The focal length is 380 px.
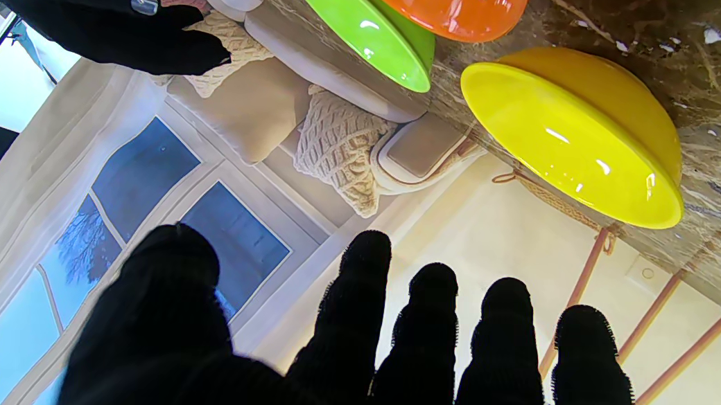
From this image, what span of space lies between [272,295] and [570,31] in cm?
51.7

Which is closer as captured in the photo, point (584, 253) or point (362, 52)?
point (362, 52)

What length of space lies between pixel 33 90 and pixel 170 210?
7.311ft

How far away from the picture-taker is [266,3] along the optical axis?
2.540 ft

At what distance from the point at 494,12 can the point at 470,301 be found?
1.356ft

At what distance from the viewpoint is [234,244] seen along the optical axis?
645mm

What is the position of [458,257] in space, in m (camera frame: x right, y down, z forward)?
(0.139, 0.078, 0.524)

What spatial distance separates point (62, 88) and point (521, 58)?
3.712 ft

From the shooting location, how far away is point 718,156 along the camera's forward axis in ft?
0.654

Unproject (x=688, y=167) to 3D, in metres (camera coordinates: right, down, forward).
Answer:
(0.211, -0.023, 0.228)

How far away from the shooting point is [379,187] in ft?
1.990

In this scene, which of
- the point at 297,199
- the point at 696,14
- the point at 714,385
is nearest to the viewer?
the point at 696,14

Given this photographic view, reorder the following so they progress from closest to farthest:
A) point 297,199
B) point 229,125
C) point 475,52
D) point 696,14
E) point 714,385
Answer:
1. point 696,14
2. point 475,52
3. point 714,385
4. point 297,199
5. point 229,125

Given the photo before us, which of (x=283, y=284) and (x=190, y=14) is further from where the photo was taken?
(x=283, y=284)

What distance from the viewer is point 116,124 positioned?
84.9 centimetres

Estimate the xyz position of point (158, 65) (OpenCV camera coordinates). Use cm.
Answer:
(-16.9, -11.5, 32.9)

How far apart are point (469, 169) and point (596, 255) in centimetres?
21.0

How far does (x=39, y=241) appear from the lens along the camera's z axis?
80.4 cm

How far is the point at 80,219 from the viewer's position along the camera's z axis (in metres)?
0.780

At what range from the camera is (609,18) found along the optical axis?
17.3 cm

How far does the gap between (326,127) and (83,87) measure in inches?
25.78

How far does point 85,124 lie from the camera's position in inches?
34.62

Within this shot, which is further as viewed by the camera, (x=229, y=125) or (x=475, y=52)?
(x=229, y=125)
